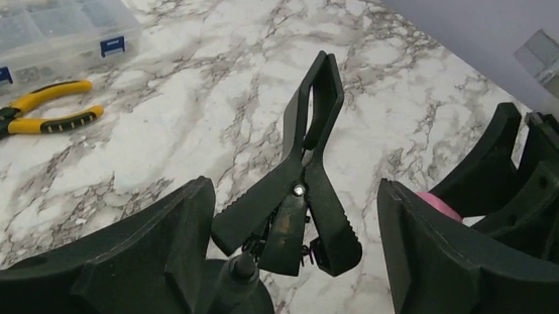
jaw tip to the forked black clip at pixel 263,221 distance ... 1.9 centimetres.
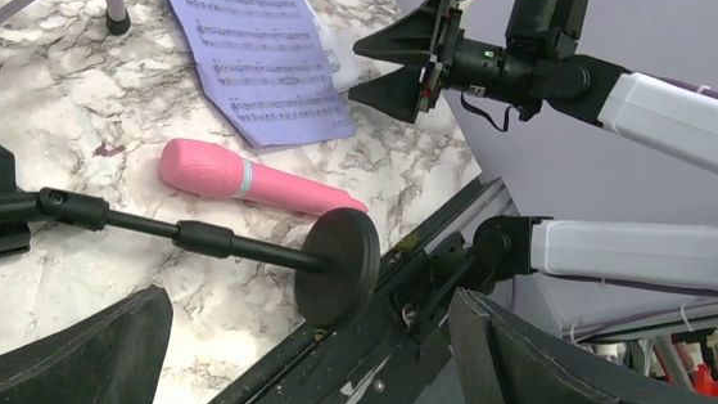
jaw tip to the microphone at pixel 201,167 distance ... 27.6 centimetres.
